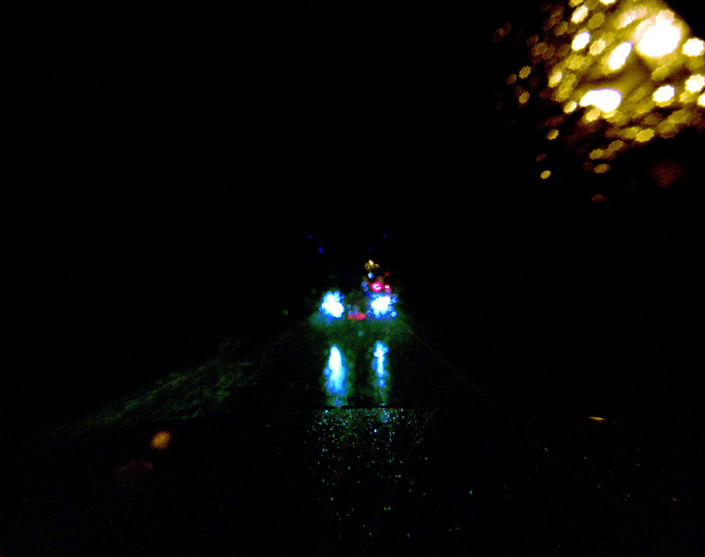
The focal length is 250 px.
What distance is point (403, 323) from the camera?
9.60 m

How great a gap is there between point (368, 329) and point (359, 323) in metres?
0.57

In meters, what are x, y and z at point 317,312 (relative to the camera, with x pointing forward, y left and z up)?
(12.91, 1.89, -1.64)

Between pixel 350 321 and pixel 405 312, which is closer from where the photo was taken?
pixel 350 321

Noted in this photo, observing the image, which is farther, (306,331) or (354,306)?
(306,331)

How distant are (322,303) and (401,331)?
10433 mm

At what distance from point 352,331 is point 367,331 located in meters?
0.53

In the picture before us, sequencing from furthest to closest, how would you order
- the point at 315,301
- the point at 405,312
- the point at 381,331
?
the point at 315,301 > the point at 405,312 > the point at 381,331

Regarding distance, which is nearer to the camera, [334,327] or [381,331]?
[334,327]

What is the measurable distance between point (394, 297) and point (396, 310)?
9.37 metres

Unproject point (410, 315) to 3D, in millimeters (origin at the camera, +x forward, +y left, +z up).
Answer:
(11539, -2660, -1606)

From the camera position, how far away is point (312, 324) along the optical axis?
33.1 ft

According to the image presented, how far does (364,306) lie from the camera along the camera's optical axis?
7.61 metres

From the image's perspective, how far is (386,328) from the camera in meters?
8.53

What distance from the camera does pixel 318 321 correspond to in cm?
1069

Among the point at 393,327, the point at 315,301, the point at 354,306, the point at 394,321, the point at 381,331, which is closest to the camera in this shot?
the point at 354,306

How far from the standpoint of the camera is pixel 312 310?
13895 mm

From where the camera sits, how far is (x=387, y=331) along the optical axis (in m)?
8.10

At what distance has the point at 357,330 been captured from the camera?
25.7ft

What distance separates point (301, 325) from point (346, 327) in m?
2.64

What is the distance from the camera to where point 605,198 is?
10.2 meters

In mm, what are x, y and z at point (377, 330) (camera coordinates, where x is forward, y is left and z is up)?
(8293, -801, -1644)

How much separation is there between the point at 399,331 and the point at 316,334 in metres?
2.69
